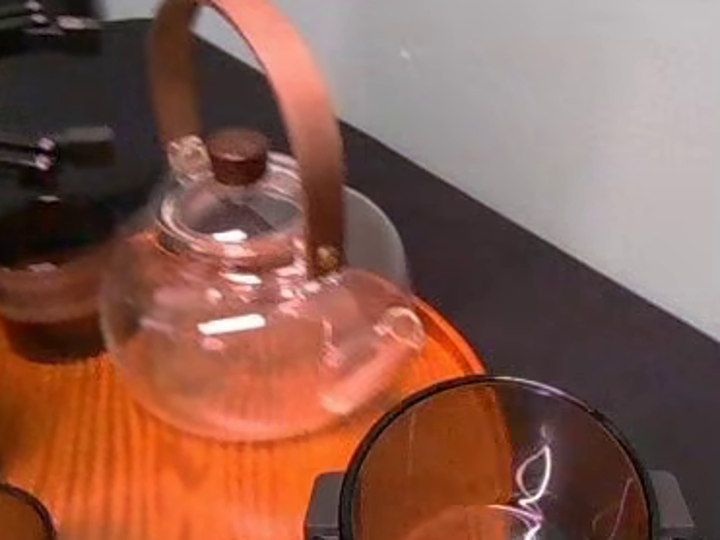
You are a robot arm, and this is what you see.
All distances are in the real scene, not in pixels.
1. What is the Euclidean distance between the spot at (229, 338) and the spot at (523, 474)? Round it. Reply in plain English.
16 cm
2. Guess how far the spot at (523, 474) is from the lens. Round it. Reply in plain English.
The depth is 20 cm.
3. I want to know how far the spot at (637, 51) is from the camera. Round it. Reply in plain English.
Around 39 cm.
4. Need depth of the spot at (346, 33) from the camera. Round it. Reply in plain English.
61 cm from the camera.
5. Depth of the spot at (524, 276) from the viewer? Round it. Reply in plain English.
Somewhere near 46 cm.
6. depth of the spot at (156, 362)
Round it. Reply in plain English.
Maybe 34 cm.
